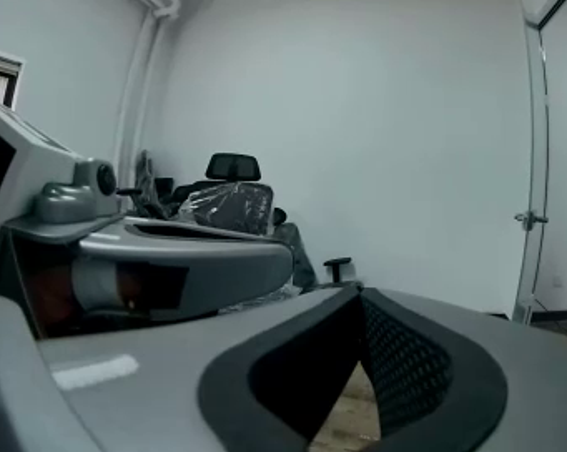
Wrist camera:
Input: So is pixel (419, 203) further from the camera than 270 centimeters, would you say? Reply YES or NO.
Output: NO
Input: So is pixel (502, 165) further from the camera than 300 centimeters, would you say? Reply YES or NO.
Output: NO
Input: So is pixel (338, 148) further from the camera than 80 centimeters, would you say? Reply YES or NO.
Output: YES
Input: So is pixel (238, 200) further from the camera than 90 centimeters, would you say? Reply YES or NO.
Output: YES
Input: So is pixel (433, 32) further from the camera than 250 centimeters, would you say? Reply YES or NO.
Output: NO
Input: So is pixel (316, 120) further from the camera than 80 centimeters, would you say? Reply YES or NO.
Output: YES
